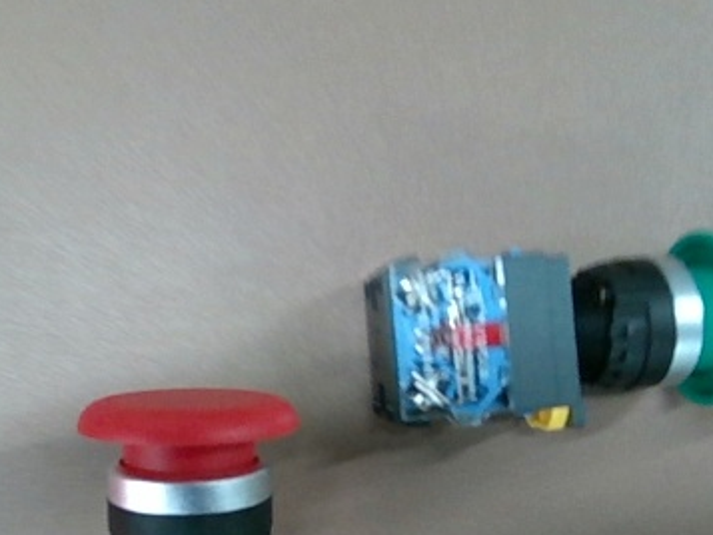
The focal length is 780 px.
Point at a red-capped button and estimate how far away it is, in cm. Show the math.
Location: (178, 434)
Edge pixels: (82, 434), (288, 434)
Span in the image = 288 - 82 = 206 px
Real span ≈ 3.5 cm
Distance = focal length * real span / span in the image = 780 * 3.5 / 206 = 13.3 cm
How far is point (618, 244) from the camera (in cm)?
19.1
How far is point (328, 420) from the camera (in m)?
0.186
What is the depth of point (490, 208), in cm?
18.9
